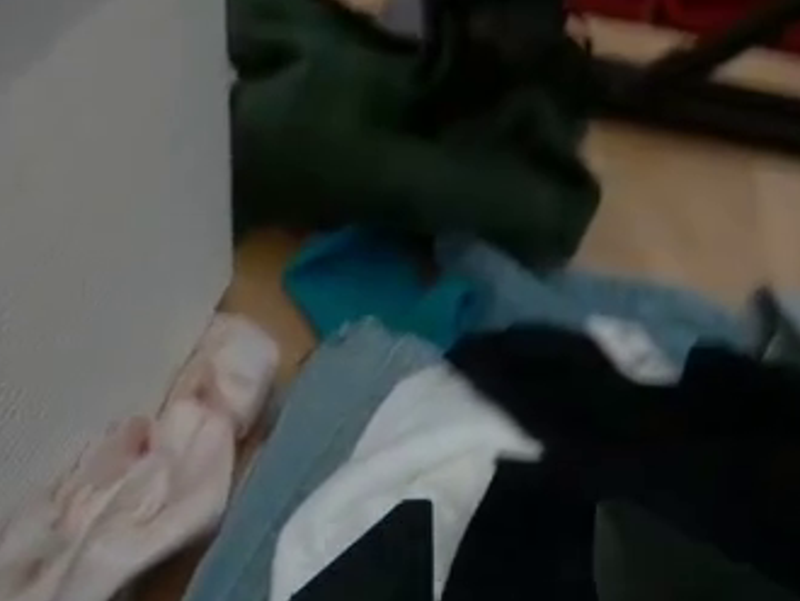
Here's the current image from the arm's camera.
The distance separating the pink garment at (136, 505) from the fingertips is 219 mm.
The Euclidean distance from the gripper fingertips to the denim at (369, 359) is 236 mm.
